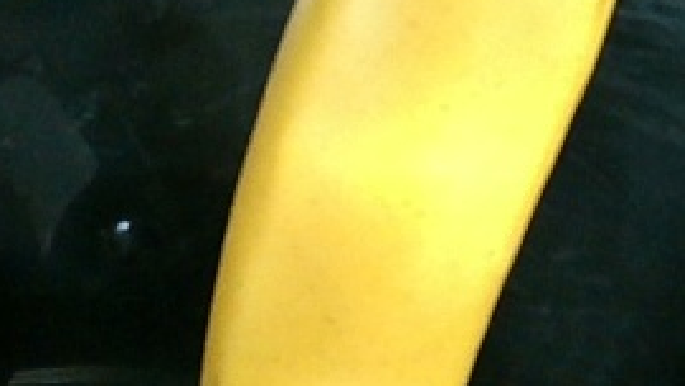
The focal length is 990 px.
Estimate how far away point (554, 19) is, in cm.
10.6
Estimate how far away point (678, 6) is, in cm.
16.7
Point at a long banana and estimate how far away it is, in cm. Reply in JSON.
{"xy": [407, 201], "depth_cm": 11.0}
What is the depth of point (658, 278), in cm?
18.1
